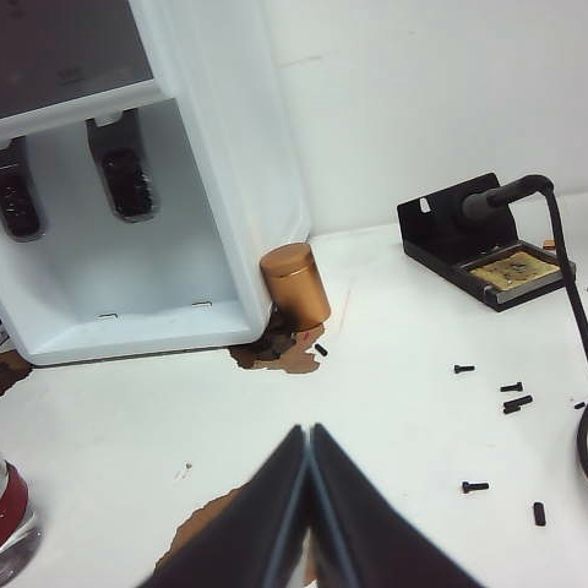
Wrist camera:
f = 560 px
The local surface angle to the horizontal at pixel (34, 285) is 87°.
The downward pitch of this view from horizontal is 26°.
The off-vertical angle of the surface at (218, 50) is 1°.
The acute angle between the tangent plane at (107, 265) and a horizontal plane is 82°.
